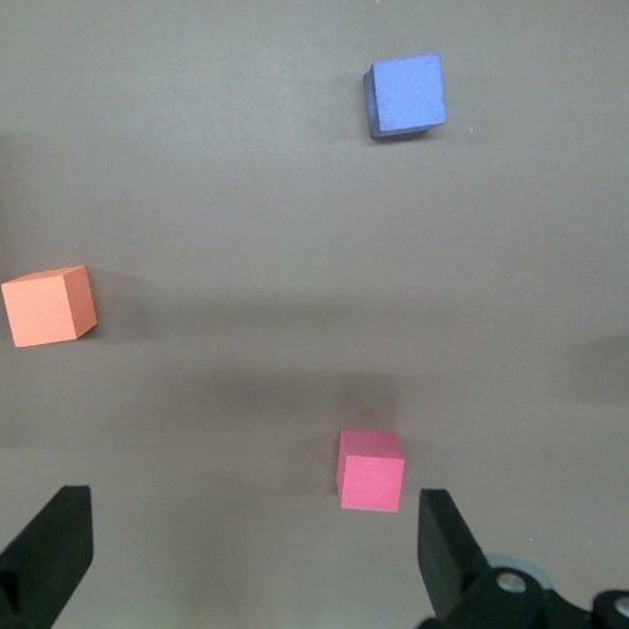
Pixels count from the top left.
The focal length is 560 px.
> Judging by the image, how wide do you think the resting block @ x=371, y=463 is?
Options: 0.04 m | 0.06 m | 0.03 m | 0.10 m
0.06 m
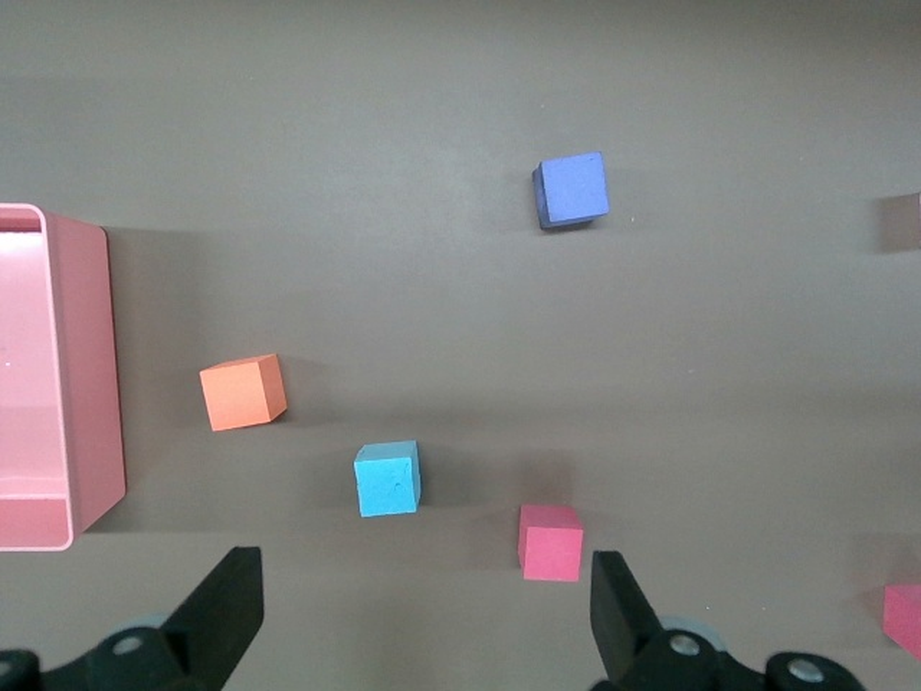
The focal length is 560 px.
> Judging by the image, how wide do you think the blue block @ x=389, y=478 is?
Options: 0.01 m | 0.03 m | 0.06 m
0.06 m
